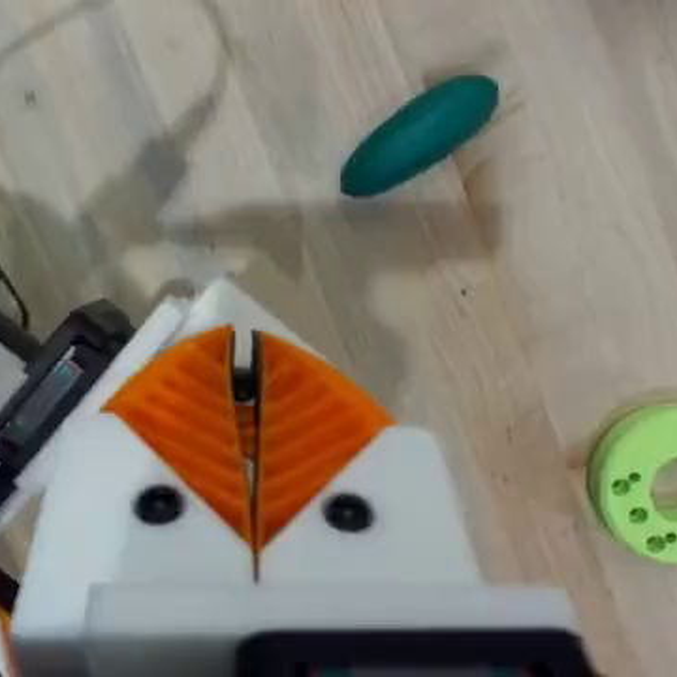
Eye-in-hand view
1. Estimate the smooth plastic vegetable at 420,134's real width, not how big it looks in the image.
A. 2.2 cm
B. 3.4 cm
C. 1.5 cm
B
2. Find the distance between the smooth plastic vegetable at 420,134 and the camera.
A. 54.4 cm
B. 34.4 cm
B
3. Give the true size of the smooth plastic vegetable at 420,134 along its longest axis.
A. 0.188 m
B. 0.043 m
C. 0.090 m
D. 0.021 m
C
